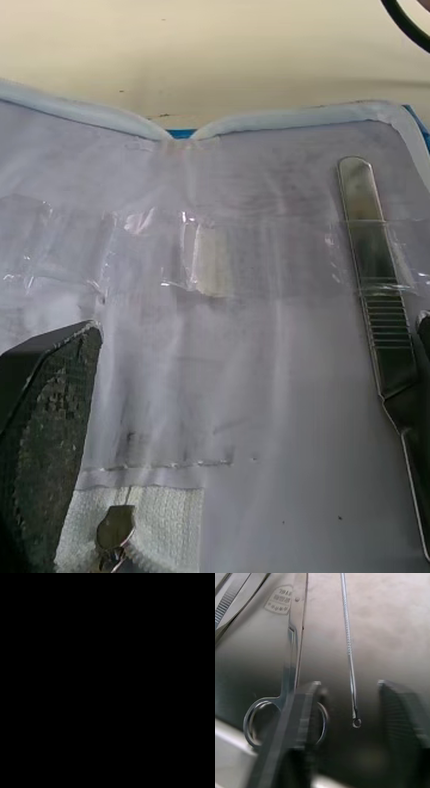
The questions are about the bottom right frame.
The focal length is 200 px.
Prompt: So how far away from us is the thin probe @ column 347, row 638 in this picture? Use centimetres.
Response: About 12.1 centimetres from the camera.

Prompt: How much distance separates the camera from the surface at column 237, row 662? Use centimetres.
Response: 12.5 centimetres or so.

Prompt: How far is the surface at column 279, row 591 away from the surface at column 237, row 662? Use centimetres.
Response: ~6.0 centimetres

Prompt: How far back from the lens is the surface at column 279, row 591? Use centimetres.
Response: The camera is 14.4 centimetres from the surface at column 279, row 591.

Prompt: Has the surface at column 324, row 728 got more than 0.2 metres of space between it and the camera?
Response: nope

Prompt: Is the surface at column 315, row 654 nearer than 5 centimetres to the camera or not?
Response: nope

